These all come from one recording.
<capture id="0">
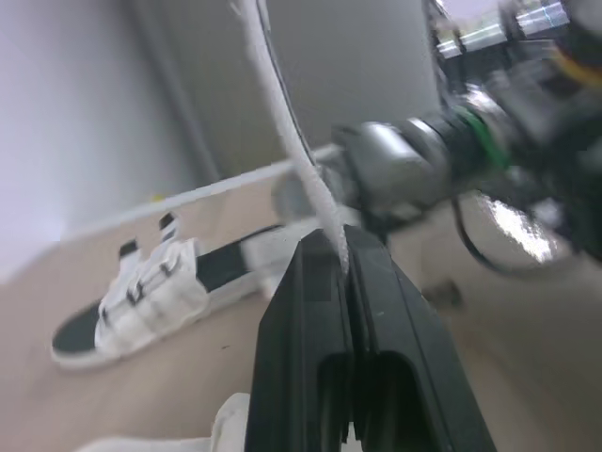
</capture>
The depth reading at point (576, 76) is 24.0 centimeters.
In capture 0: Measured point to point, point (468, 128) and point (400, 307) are 23.4 centimeters apart.
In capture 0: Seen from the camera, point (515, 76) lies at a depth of 26.7 centimeters.
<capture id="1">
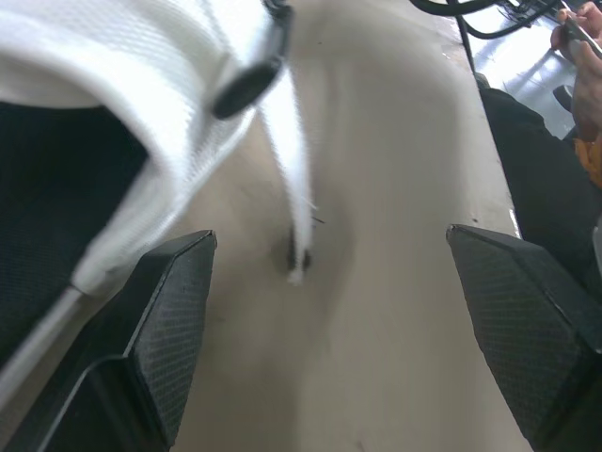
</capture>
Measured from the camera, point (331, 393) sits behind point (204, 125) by 2.1 centimeters.
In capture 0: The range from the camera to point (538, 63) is 25.7 centimeters.
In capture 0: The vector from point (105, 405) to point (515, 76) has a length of 40.6 centimeters.
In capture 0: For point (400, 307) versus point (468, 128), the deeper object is point (468, 128).
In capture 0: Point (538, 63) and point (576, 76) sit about 2.7 centimeters from each other.
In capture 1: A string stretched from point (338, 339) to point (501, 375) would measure 4.6 centimeters.
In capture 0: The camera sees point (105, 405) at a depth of 29.5 centimeters.
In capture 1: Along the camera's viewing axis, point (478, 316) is 8.7 centimeters out.
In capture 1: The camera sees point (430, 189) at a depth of 17.3 centimeters.
